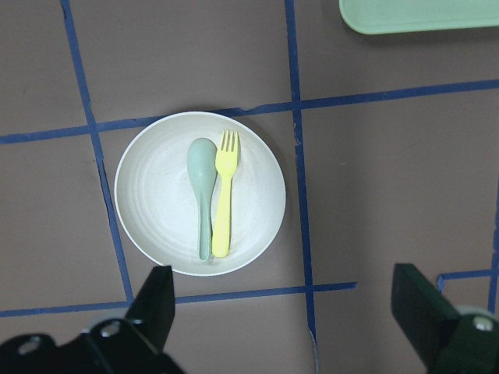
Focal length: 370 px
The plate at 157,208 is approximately 19.8 cm in width.
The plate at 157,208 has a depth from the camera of 45.3 cm.
